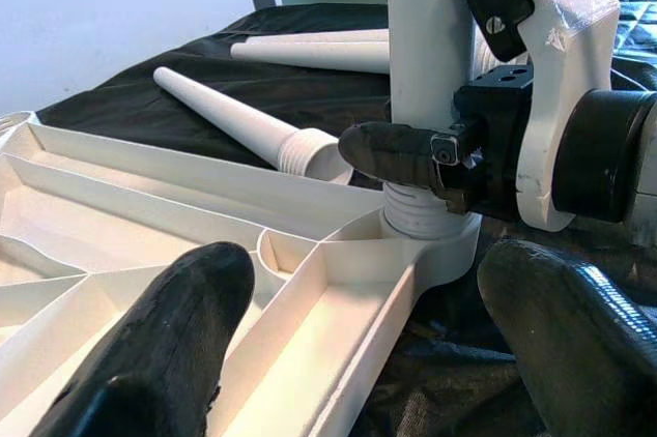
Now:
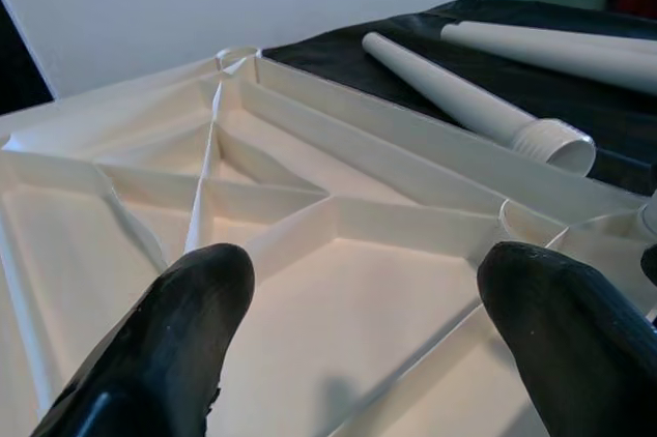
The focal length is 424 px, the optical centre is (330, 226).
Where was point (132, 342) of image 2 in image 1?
on the gripper
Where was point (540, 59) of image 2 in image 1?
[321, 61]
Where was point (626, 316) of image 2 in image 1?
on the gripper
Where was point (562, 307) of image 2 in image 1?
on the gripper
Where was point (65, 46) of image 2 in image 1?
out of view
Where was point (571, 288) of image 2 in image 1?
on the gripper
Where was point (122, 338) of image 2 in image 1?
on the gripper
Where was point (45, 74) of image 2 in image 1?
out of view
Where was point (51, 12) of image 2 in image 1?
out of view
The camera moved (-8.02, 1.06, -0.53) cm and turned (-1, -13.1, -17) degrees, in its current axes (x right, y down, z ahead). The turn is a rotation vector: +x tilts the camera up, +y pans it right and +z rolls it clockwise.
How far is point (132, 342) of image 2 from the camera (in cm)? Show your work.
Match in image 1: it moves with the camera, so can't triangulate
Depth by eye ≈ 6.2 cm
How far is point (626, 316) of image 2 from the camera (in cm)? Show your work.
Match in image 1: it moves with the camera, so can't triangulate
Depth by eye ≈ 6.4 cm
